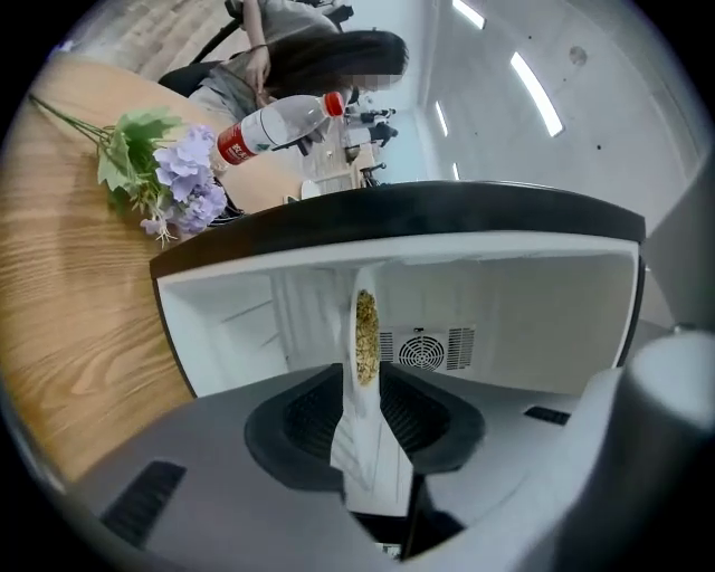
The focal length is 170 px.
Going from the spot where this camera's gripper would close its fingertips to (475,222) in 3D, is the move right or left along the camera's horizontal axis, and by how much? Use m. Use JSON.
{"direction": "right", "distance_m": 0.036}

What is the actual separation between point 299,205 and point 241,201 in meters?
0.293

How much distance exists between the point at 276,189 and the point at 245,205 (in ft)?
0.390

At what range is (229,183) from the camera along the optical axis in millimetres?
223

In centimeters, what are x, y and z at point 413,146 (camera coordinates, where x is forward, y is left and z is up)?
(374.3, -147.7, 373.2)

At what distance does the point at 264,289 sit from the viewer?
0.248 metres

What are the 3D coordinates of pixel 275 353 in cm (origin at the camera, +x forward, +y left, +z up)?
(25.5, 14.2, -11.9)

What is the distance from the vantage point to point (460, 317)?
254 mm

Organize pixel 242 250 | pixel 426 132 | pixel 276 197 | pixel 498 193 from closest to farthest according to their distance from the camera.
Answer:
1. pixel 498 193
2. pixel 242 250
3. pixel 276 197
4. pixel 426 132

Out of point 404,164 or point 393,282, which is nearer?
point 393,282

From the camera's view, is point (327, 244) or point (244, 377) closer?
point (327, 244)

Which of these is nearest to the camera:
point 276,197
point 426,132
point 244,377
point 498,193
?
point 498,193

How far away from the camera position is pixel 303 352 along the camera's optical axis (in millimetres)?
288

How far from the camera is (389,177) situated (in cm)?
404.4

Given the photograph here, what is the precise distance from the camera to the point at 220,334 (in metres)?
0.164

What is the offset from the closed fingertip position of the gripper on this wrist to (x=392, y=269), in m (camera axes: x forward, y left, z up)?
(0.154, -0.044, 0.075)

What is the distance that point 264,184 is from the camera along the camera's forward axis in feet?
1.014

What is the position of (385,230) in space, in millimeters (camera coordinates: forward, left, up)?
(60, -10, 19)

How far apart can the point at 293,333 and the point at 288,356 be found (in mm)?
48

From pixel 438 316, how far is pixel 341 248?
249 mm

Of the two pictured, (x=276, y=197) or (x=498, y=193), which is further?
(x=276, y=197)

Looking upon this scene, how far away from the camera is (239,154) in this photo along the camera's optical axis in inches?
6.92

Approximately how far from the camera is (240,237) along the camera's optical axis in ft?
0.236

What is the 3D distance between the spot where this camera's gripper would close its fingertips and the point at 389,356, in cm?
19.8

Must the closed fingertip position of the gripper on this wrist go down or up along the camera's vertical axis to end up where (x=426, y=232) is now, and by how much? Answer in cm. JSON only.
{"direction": "up", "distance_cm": 7.2}

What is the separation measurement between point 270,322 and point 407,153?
17.254ft
